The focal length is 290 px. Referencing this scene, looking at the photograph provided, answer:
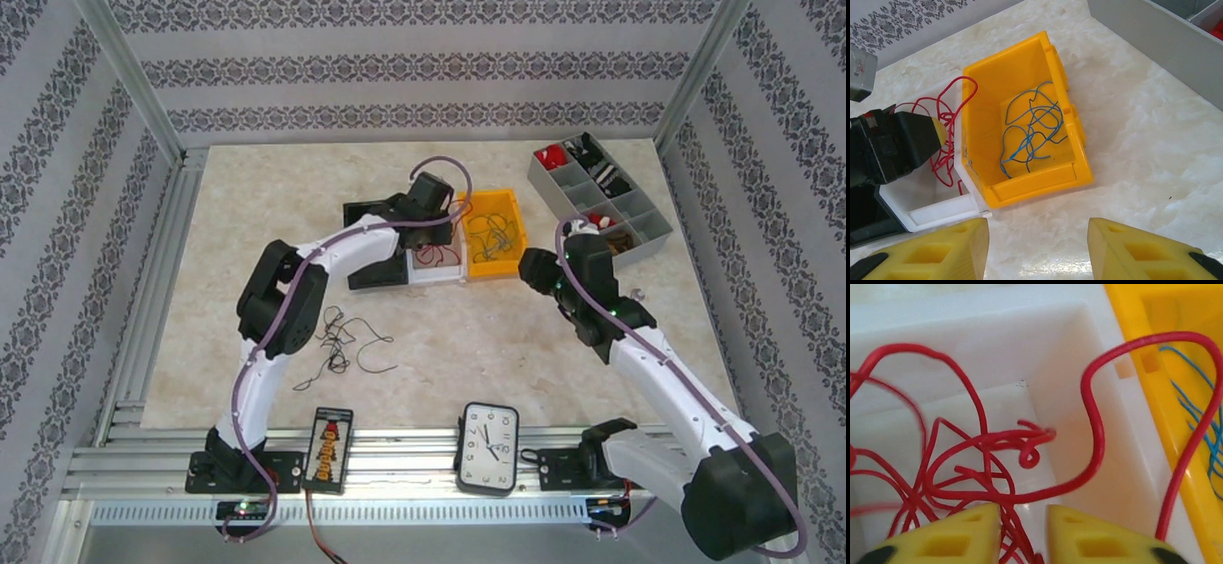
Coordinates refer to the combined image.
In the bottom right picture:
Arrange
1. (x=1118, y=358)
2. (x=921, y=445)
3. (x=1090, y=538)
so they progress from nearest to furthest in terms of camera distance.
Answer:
(x=1090, y=538) → (x=1118, y=358) → (x=921, y=445)

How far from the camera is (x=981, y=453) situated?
150mm

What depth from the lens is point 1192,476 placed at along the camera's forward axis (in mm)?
91

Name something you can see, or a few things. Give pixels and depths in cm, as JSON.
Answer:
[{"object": "white bin", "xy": [1011, 316], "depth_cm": 8.8}, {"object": "yellow bin", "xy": [1171, 309], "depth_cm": 12.0}]

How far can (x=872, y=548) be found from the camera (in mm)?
127

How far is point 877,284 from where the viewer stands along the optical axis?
0.502 feet

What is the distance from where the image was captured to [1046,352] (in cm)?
12.3

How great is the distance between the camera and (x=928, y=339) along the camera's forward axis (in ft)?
0.273

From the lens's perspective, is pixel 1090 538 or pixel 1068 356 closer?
pixel 1090 538

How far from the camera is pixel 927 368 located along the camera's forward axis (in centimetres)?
10.6

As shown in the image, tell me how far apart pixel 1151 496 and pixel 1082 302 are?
6.6cm

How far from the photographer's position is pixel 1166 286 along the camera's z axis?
0.344ft

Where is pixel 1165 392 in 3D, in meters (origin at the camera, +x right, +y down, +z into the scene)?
(0.042, -0.010, 0.095)

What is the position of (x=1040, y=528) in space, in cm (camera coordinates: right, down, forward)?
(0.2, 5.5, 15.3)

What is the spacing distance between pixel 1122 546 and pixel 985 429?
9.5 cm

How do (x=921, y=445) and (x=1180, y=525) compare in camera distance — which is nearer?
(x=1180, y=525)

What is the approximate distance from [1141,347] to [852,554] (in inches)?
5.22

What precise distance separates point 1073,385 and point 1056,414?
2.6 cm
